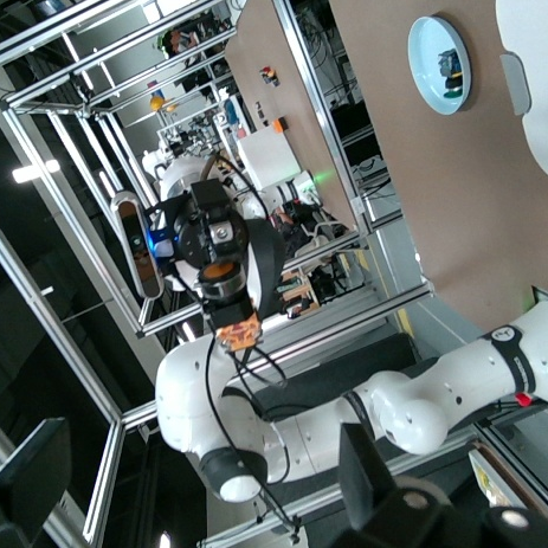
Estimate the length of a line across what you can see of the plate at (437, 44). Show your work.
Physical size: about 18.1 cm
Edges: (426, 17), (453, 113)
Apparent size = sqrt((453 - 426)^2 + (113 - 17)^2) = 100 px
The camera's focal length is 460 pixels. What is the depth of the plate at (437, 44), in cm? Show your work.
Distance from the camera = focal length * physical size / apparent size = 460 * 18.1 / 100 = 83.3 cm
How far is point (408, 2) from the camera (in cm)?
87.8
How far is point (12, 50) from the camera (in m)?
1.192
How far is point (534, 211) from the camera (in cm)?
79.7
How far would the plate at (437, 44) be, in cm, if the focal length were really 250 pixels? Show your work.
Distance from the camera = focal length * physical size / apparent size = 250 * 18.1 / 100 = 45.2 cm
